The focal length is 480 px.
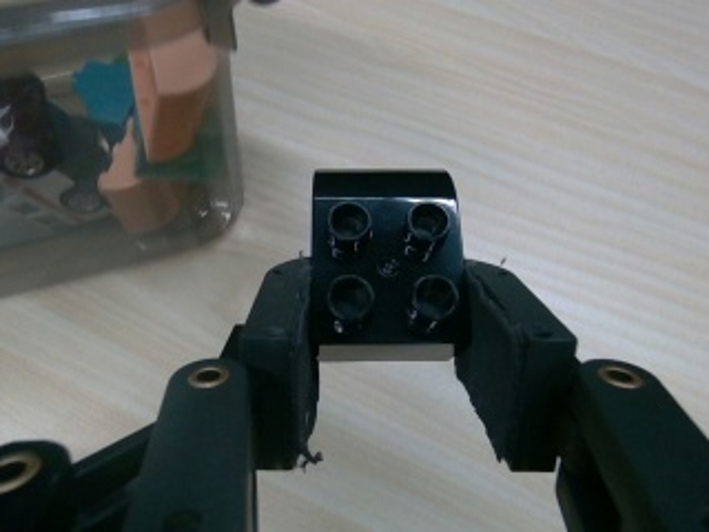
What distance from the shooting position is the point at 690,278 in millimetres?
225

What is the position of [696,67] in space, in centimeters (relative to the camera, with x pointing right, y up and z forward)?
(20.7, 12.0, 29.3)

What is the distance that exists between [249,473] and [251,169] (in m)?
0.202

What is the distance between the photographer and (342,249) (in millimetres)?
96

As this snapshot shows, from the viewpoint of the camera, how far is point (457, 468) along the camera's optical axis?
18.2cm

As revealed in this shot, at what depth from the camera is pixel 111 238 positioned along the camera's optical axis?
0.215 m

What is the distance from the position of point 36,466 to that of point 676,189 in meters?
0.287

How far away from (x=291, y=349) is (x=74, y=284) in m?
0.174

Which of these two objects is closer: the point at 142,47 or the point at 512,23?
the point at 142,47

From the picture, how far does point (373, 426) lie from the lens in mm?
187

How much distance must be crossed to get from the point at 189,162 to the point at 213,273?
58mm

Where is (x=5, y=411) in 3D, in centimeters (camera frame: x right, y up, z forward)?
(-13.4, -5.6, 18.1)

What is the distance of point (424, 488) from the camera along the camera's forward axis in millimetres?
178

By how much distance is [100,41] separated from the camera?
9.7 cm

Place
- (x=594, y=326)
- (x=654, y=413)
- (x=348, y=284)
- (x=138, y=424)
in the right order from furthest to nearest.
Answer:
(x=594, y=326)
(x=138, y=424)
(x=348, y=284)
(x=654, y=413)

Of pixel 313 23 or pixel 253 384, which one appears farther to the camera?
pixel 313 23

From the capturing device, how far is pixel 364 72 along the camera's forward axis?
27.4 centimetres
